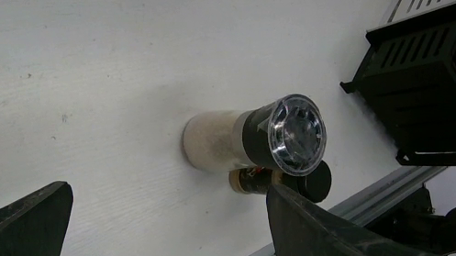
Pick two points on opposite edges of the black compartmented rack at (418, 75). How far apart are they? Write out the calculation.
True size ~ 21.4 cm
Edge pixels: (410, 18), (410, 164)
Apparent size = 164 - 18 = 146 px
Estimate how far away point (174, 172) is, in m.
0.369
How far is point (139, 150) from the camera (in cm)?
35.0
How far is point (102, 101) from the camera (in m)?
0.333
